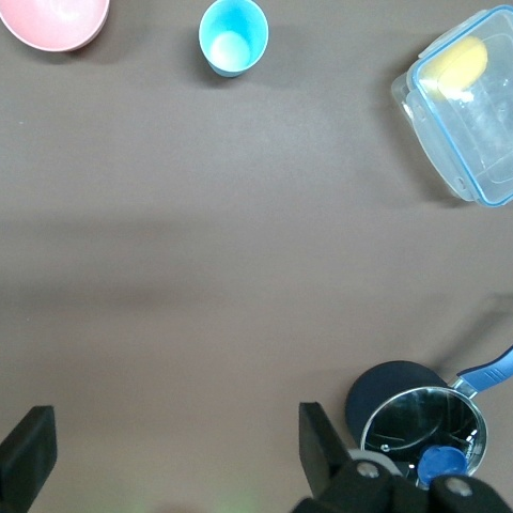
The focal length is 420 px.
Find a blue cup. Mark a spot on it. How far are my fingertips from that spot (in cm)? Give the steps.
Where the fingertips would meet: pixel (179, 408), depth ~ 16.4 cm
Blue cup: pixel (233, 27), depth ~ 51.7 cm
Ahead = object depth - fingertip depth = 51.7 - 16.4 = 35.3 cm
Right of the fingertips ~ 4.4 cm
Down from the fingertips ~ -35.1 cm
Straight-line distance = sqrt(ahead**2 + right**2 + down**2) = sqrt(35.3**2 + 4.4**2 + (-35.1)**2) = 50.0 cm
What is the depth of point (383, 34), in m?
0.53
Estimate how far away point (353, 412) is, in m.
0.60
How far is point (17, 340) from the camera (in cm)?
61.4
